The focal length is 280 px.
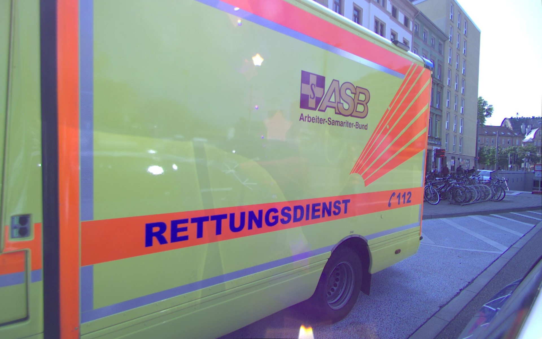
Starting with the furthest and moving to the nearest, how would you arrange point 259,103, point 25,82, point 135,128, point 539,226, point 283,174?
point 539,226, point 283,174, point 259,103, point 135,128, point 25,82

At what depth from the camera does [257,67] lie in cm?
154

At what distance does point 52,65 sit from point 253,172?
1.18 metres

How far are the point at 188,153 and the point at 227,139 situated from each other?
221 mm

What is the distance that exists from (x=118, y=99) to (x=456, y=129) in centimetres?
4487

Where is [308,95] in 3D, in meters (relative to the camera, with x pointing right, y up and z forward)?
(0.30, 0.49, 2.04)

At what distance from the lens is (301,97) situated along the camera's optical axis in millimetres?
1893

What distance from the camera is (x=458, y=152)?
3860 cm

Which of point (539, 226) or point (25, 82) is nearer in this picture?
point (25, 82)

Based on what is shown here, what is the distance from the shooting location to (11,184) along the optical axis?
1.18 meters

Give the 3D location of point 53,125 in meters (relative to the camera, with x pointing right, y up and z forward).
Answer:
(-0.97, 0.18, 1.26)

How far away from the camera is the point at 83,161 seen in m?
1.25

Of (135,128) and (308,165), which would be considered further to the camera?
(308,165)

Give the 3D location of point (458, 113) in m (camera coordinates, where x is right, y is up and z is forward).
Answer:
(26.21, 6.93, 38.49)

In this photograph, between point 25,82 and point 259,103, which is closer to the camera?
point 25,82

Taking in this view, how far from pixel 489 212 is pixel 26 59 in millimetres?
11572

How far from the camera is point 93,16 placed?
1.15 m

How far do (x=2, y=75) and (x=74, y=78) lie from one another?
28 cm

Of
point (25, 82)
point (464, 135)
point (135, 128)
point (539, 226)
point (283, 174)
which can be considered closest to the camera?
point (25, 82)

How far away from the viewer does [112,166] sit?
4.34 feet

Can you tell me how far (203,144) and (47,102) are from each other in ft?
2.44

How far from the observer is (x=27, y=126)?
1.20 meters

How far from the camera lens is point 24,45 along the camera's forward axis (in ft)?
3.89
